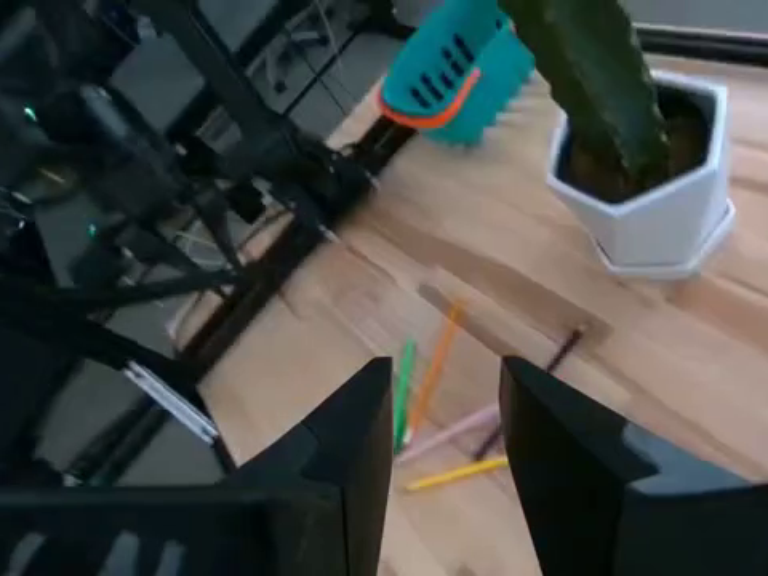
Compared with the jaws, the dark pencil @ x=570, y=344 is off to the right.
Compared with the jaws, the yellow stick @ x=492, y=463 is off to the right.
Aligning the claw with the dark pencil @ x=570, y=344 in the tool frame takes 0.151 m right and 0.171 m down.
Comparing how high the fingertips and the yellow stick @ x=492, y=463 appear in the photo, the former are higher.
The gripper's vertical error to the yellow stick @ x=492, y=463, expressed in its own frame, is 0.266 m down.
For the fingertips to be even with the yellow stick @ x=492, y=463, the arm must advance 0.299 m.
